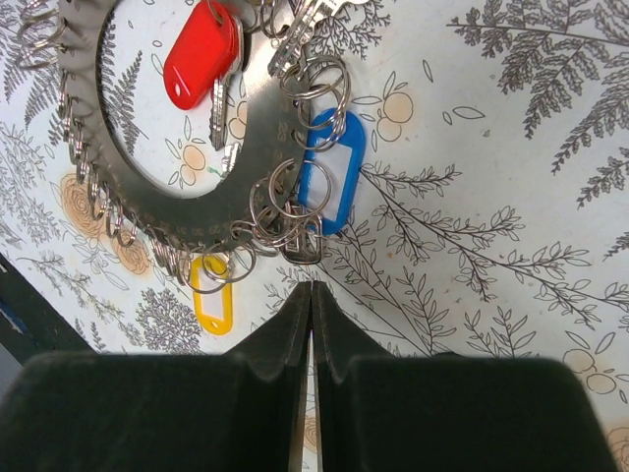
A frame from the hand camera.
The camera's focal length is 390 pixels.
depth to pixel (x=323, y=288):
133 mm
depth of pixel (x=555, y=387):
32 mm
sensor-to-pixel (x=359, y=169) distance:
140 mm
